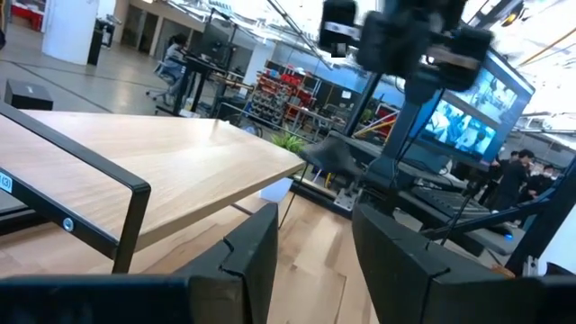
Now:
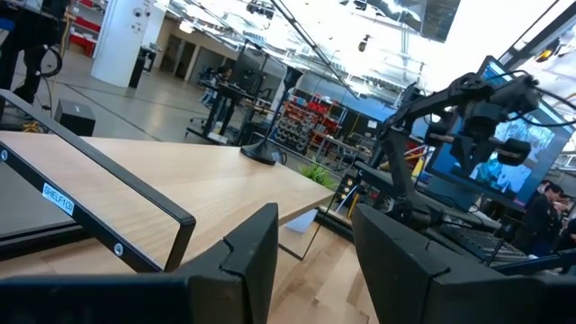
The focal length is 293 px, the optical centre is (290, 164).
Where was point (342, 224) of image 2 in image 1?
[319, 193]
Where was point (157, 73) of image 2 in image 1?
[118, 48]
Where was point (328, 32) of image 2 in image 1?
[299, 1]
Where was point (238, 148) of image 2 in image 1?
[207, 120]
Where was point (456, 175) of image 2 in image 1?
[427, 140]
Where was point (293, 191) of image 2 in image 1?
[265, 160]
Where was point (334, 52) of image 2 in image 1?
[305, 21]
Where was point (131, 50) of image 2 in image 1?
[86, 23]
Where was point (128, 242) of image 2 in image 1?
[78, 216]
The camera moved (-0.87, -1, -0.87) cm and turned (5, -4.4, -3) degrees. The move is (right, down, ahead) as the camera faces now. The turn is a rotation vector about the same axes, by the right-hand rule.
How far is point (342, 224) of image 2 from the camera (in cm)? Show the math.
Match in image 1: (319, 193)
Lens distortion: small
Corrected for the turn = (319, 193) rotated by (-5, 4.4, 3) degrees = (340, 222)
Shift in x = 340 − 342 = -2 px, too small to triangulate
Depth ≈ 73.4 cm
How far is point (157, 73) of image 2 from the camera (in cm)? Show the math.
Match in image 1: (118, 48)
Lens distortion: small
Corrected for the turn = (118, 48) rotated by (-5, 4.4, 3) degrees = (157, 73)
Shift in x = 157 − 157 = 0 px, too small to triangulate
Depth ≈ 445.8 cm
